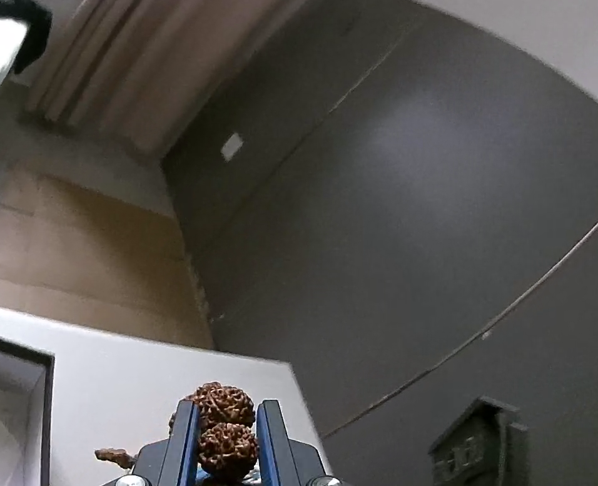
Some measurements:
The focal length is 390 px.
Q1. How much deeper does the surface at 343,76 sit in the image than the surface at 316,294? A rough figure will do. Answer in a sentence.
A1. That's about 193 millimetres.

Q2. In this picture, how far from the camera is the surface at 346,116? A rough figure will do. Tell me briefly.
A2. Depth: 1069 millimetres.

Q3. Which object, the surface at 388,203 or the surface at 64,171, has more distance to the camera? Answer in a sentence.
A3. It's the surface at 64,171.

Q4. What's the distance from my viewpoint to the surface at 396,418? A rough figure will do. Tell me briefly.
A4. 702 millimetres, roughly.

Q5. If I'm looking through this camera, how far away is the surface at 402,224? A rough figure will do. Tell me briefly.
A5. Roughly 856 millimetres.

